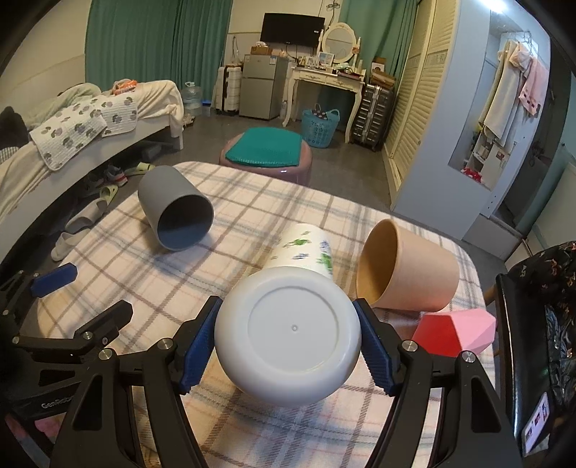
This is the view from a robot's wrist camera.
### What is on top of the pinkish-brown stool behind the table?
A teal cushion

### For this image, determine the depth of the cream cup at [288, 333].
8.5 centimeters

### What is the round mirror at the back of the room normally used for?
It is used for looking at your own reflection.

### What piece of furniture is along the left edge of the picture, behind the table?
A bed

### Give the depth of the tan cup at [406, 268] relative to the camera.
16.2 centimeters

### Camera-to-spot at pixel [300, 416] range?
13.4 centimeters

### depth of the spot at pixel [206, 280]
21.2 centimeters

